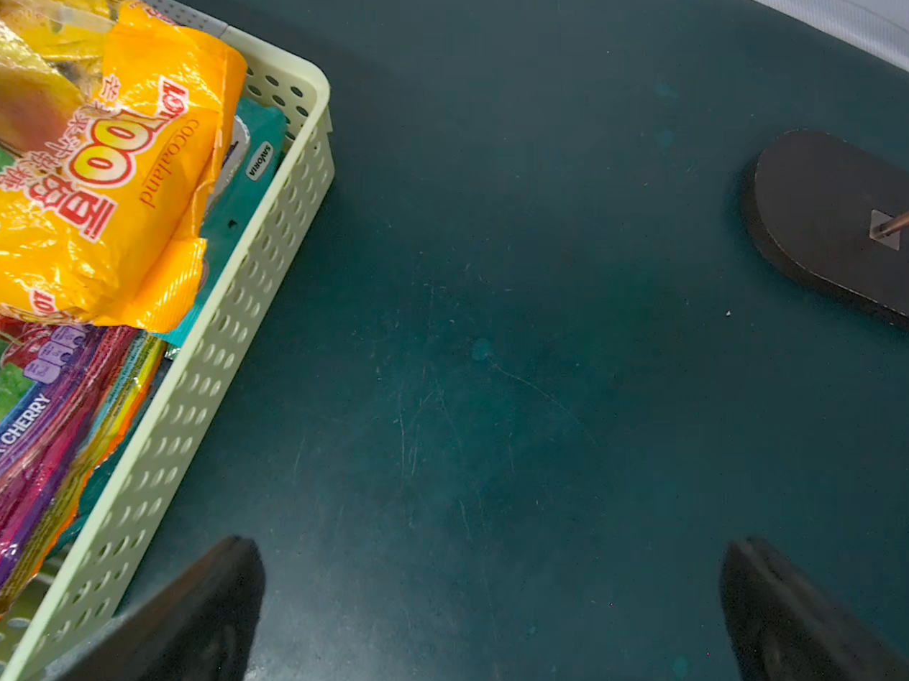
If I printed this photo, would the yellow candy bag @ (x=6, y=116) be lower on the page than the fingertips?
No.
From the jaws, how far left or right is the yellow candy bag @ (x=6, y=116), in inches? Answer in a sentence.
Seen from the wrist camera, the yellow candy bag @ (x=6, y=116) is offset from the fingertips by 8.0 inches to the left.
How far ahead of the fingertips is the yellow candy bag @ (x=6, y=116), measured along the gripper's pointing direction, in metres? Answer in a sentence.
Only counting the approach direction, the yellow candy bag @ (x=6, y=116) is forward of the fingertip plane by 0.148 metres.
